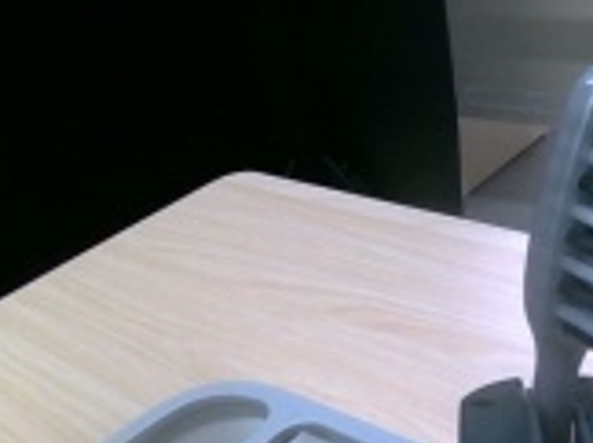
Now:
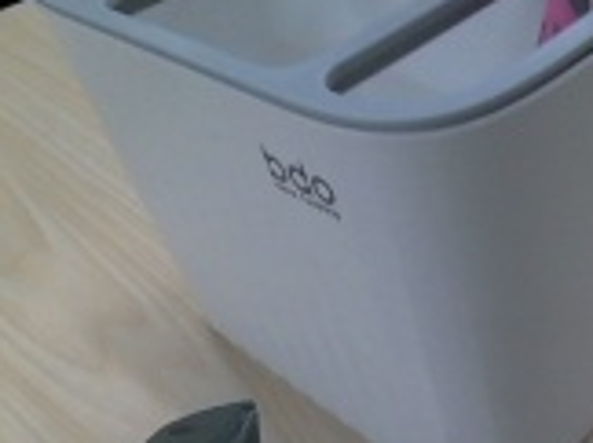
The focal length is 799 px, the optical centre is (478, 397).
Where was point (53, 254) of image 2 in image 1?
out of view
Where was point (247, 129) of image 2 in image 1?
out of view
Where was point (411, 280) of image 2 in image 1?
out of view
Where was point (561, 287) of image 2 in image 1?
out of view
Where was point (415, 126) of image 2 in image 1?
out of view
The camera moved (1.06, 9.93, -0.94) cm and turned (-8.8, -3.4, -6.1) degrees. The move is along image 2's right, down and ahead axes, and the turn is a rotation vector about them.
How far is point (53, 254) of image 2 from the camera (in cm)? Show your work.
Match in image 1: out of view, so can't triangulate
Depth ≈ 31.4 cm
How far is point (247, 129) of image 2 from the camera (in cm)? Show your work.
Match in image 1: out of view, so can't triangulate
Depth ≈ 15.1 cm
